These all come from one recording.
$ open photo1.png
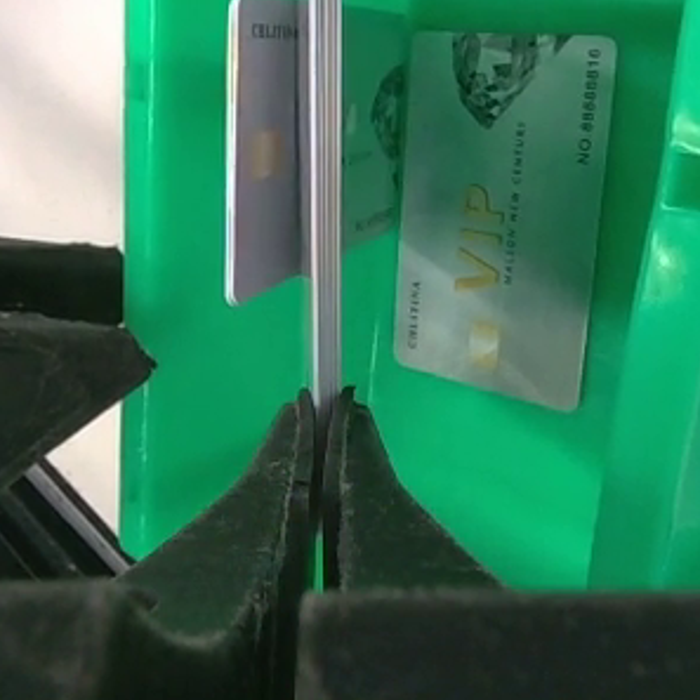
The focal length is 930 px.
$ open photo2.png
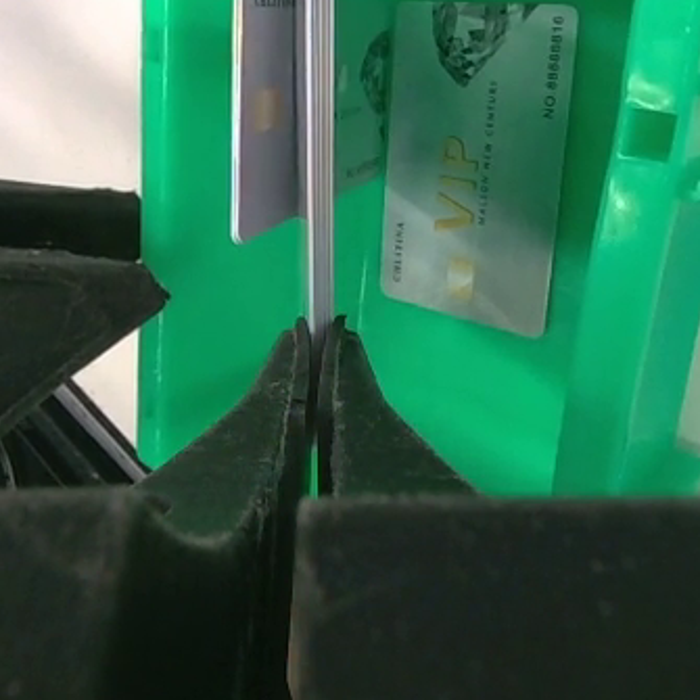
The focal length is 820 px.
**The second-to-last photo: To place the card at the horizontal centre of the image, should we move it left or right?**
left

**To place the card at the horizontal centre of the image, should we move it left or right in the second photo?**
left

